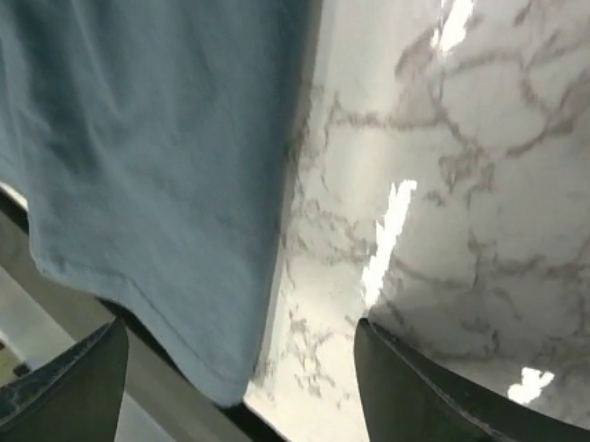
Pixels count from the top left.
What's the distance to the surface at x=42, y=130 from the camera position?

17.7 centimeters

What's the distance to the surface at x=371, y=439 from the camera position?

13.3 centimeters

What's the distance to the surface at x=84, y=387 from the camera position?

10.4 centimeters

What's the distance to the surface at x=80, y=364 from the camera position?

10.4 centimeters

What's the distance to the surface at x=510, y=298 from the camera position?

11.1 centimeters

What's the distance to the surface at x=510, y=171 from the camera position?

9.6 centimeters

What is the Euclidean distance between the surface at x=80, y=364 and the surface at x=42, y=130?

10.3 centimeters

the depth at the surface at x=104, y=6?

13.5 centimeters

